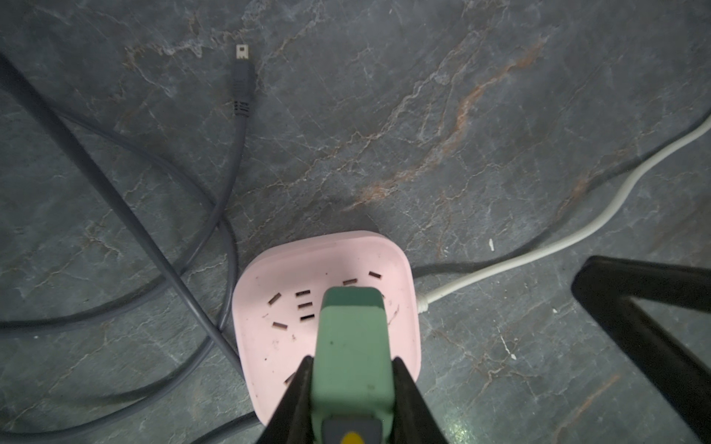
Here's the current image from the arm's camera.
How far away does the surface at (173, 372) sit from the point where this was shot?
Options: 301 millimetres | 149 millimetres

149 millimetres

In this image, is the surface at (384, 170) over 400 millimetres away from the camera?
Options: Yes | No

No

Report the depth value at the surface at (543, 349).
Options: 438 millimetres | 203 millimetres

203 millimetres

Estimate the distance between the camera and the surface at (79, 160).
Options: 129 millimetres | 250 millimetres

129 millimetres

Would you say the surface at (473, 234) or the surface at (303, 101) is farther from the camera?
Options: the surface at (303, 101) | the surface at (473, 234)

the surface at (473, 234)

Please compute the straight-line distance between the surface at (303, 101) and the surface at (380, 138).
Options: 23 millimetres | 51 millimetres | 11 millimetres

51 millimetres

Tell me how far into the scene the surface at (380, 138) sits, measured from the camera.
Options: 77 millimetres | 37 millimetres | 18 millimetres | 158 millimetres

158 millimetres

